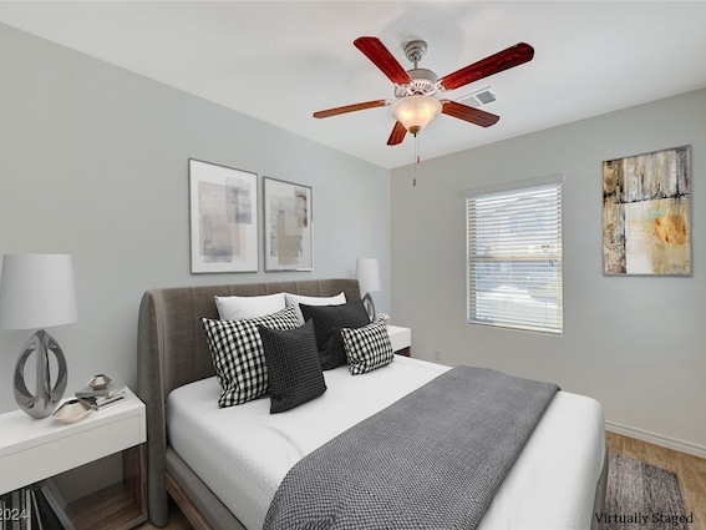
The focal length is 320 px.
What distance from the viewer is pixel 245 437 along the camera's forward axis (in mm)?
1383

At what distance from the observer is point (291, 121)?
8.90 feet

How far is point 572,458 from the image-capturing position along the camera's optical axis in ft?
3.94

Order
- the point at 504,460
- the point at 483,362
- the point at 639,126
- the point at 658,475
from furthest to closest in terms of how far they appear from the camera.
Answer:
the point at 483,362, the point at 639,126, the point at 658,475, the point at 504,460

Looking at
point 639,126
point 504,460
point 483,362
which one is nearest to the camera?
point 504,460

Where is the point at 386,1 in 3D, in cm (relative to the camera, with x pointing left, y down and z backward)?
(-16, -122, -150)

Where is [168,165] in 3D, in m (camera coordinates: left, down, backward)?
(1.23, -0.66, -2.16)

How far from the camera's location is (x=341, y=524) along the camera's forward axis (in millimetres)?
906

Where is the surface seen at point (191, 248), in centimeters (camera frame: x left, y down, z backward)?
(113, -11, -225)

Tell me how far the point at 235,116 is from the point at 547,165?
2.72 metres

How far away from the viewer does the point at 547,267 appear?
2.98m

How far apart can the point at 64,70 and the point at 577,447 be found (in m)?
3.10

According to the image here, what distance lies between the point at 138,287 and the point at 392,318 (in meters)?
2.83

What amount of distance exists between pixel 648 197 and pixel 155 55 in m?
3.51

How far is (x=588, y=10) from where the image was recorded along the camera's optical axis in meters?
1.55

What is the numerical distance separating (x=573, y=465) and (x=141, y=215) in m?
2.53

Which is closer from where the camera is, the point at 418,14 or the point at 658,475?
the point at 418,14

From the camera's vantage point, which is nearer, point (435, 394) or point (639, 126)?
point (435, 394)

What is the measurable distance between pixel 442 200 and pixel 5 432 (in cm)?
367

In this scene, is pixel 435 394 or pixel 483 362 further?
pixel 483 362

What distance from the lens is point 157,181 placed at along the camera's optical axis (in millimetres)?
2109

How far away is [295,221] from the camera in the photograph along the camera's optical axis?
2.94 metres

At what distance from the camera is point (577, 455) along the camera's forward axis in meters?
1.22
